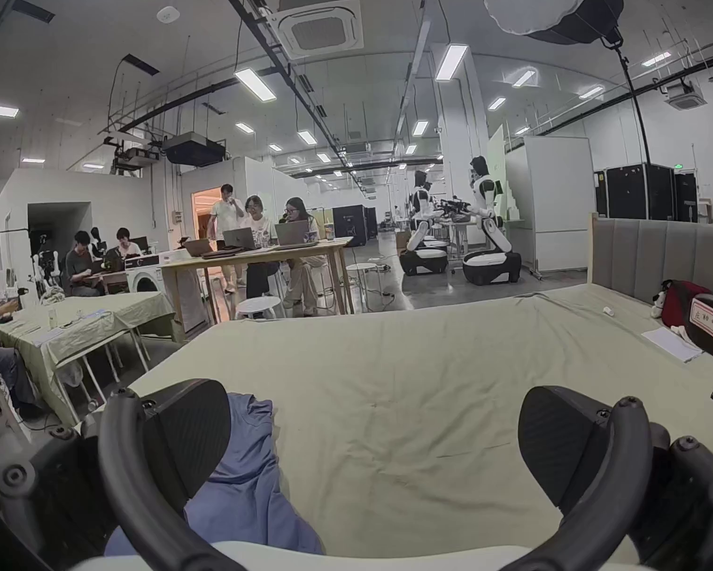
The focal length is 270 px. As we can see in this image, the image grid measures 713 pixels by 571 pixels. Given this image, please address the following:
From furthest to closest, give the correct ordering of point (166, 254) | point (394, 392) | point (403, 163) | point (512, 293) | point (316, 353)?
point (403, 163), point (512, 293), point (166, 254), point (316, 353), point (394, 392)

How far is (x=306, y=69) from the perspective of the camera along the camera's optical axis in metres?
5.190

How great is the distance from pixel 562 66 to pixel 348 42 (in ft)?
21.853

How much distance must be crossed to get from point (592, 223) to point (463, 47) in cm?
350.8

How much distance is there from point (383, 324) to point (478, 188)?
2.505 m

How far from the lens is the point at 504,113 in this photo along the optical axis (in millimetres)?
6482

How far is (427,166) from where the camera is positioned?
7.786 metres

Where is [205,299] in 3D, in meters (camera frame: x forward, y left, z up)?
(2.940, 1.831, -0.198)

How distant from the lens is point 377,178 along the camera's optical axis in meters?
8.167

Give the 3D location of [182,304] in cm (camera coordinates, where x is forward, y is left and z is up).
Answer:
(226.5, 169.5, -21.7)

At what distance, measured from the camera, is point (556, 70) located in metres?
4.379

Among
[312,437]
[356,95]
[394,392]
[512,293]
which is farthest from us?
[356,95]

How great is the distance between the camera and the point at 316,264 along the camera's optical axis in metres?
2.837

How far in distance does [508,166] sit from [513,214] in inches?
29.02

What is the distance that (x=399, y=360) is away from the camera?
780 mm

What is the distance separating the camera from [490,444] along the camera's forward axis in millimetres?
406

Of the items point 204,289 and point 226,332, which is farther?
point 204,289

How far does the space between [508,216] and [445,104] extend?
364.2 cm

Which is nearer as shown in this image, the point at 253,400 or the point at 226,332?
the point at 253,400

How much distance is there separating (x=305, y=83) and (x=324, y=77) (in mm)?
594

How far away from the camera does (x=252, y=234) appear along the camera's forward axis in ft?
7.473

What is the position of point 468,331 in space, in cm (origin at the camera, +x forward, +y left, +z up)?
(89.1, -39.7, -16.9)

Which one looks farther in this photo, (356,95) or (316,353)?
(356,95)
